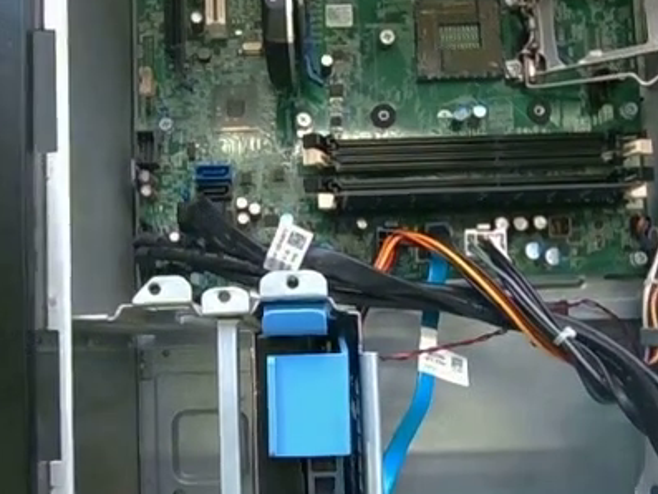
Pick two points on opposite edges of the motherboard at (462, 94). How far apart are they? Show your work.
Actual size ~ 24.1 cm
Edge pixels: (138, 94), (640, 94)
Size in the image = 640 - 138 = 502 px
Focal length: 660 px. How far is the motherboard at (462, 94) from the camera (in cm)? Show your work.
Depth = focal length * actual size / size in the image = 660 * 24.1 / 502 = 31.7 cm
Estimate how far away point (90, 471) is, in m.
0.241
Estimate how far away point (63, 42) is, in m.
0.167
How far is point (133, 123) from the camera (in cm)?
31.1
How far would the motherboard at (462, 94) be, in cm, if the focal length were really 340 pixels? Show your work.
Depth = focal length * actual size / size in the image = 340 * 24.1 / 502 = 16.3 cm
